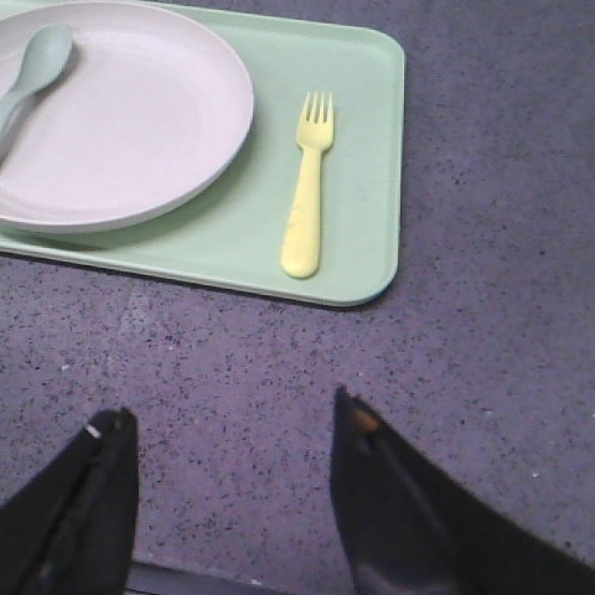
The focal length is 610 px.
Operator: Give me the depth of the tray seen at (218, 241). Round it.
Robot: About 0.37 metres from the camera.
Operator: Give me the depth of the fork. Round it.
Robot: About 0.42 metres from the camera.
Operator: Checking alignment with the fork: does the arm go left or right?
Robot: Confirmed: right.
Operator: Check whether the end effector's approach axis comes within 0.02 metres of the tray.
Robot: No
